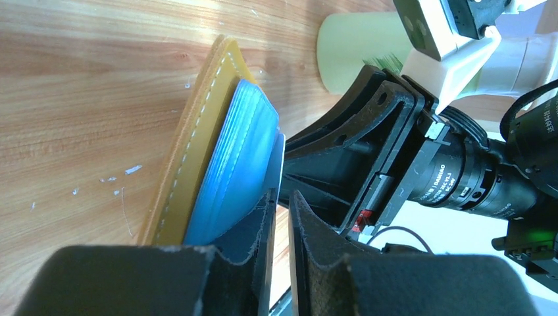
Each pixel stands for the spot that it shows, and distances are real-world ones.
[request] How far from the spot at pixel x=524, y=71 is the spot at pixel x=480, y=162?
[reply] 8.9 cm
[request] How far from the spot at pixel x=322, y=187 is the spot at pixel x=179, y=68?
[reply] 11.2 cm
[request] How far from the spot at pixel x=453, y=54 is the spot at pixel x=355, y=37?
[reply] 11.6 cm
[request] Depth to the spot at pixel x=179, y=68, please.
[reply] 15.2 cm
